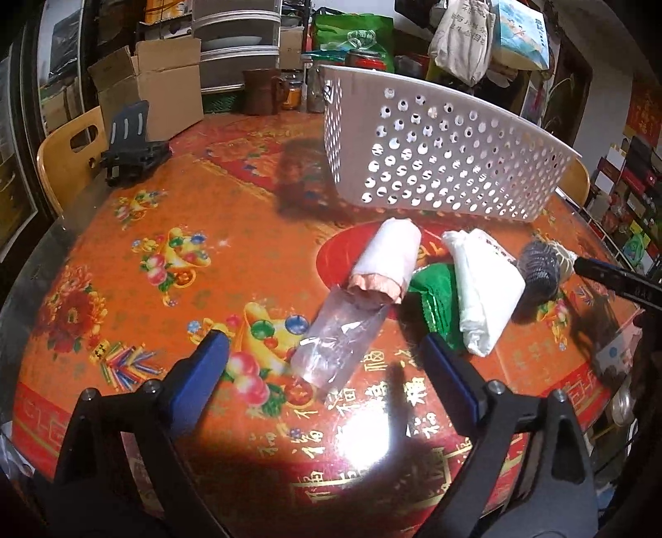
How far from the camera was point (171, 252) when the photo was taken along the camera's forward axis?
0.176 meters

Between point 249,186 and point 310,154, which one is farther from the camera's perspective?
point 310,154

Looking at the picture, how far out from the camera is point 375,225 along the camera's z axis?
8.64 inches

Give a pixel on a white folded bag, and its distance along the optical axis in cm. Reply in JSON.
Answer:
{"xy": [484, 290], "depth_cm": 13.1}

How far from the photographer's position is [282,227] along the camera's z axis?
207 mm

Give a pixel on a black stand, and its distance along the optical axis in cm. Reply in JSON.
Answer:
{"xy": [133, 145], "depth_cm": 23.4}

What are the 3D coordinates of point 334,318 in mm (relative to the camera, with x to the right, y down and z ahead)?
(5, 30, 132)

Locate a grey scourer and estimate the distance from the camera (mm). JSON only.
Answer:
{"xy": [538, 269], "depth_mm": 139}

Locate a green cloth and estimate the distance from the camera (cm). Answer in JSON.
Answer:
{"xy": [439, 298], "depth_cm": 14.1}

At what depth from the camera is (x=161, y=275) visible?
0.159m

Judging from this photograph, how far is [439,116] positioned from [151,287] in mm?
241

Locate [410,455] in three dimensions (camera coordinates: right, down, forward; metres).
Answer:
(0.043, 0.096, 0.093)

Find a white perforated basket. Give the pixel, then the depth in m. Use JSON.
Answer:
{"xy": [439, 157], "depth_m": 0.176}

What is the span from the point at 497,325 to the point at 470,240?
0.068 m

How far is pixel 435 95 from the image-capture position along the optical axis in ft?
0.449

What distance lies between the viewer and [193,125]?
17.27 inches

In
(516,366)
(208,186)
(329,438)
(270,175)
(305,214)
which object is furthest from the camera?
(270,175)

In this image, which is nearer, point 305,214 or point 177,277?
point 177,277

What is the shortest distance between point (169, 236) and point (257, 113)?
1.379 feet

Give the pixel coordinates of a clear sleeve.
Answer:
(339, 339)

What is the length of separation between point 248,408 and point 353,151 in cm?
18.3

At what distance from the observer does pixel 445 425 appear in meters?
0.104

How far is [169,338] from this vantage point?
12.7 cm
